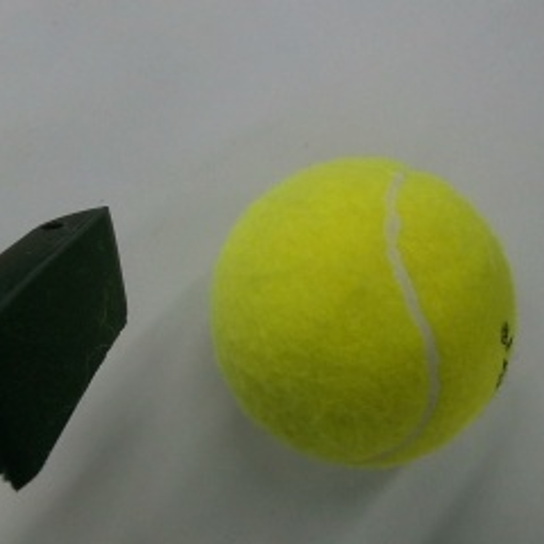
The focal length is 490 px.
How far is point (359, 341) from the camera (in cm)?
7.9
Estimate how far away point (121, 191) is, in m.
0.142
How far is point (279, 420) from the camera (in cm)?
8.9
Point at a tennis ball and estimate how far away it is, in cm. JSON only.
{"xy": [361, 291], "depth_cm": 7.9}
